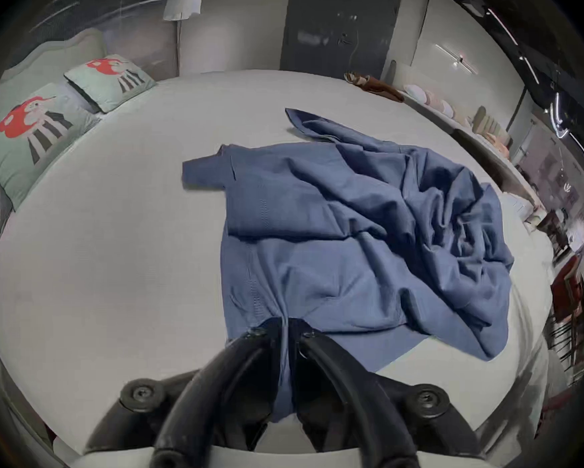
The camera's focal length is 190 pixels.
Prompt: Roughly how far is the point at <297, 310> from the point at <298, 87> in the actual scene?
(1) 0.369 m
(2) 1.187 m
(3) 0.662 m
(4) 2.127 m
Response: 3

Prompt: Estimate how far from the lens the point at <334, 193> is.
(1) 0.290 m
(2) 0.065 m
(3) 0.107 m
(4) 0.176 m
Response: 4

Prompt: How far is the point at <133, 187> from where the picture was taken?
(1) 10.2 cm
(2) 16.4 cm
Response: 2

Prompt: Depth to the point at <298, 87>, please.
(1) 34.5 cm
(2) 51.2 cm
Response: 2

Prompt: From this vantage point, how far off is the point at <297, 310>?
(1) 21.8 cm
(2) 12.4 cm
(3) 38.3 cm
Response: 2

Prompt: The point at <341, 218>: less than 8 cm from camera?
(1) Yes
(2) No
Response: 2

